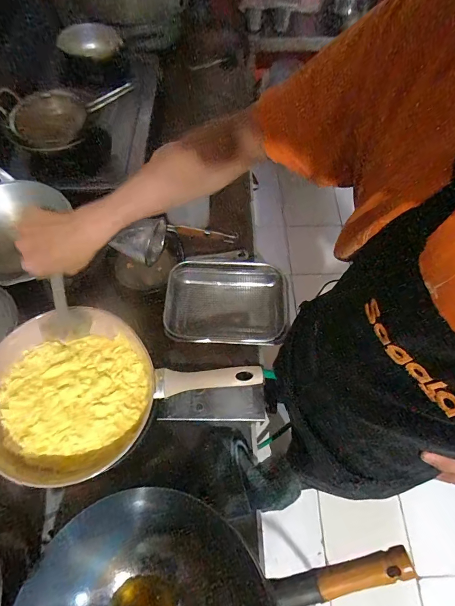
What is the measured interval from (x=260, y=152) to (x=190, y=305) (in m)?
0.49

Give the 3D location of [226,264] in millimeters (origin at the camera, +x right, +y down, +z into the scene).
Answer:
(-2, -101, 884)

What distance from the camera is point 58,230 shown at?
44.1 centimetres

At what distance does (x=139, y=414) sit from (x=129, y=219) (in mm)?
354

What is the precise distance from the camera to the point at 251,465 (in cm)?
70.1

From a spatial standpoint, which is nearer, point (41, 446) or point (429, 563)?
point (41, 446)

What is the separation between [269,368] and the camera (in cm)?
80.6

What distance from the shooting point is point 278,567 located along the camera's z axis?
44.54 inches

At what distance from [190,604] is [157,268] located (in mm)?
714

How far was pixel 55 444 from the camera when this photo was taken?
58.6 cm

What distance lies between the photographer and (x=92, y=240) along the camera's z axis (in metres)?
0.45

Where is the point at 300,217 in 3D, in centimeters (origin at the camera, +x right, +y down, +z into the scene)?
(38.1, -45.1, 177.6)

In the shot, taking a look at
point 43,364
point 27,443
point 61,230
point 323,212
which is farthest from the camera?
point 323,212

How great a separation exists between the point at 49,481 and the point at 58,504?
0.21m

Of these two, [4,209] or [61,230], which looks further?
[4,209]

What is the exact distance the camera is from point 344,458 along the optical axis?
50.9 cm

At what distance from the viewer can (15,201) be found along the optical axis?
0.92m

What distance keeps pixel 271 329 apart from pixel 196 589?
0.53m

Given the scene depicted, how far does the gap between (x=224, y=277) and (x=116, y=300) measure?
0.955ft

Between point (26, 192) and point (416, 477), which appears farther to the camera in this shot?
point (26, 192)

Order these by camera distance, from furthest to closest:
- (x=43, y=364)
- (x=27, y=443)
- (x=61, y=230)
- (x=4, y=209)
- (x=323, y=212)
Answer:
(x=323, y=212)
(x=4, y=209)
(x=43, y=364)
(x=27, y=443)
(x=61, y=230)

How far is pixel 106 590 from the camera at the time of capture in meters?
0.57

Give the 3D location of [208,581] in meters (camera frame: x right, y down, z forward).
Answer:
(-0.033, 0.473, 0.574)
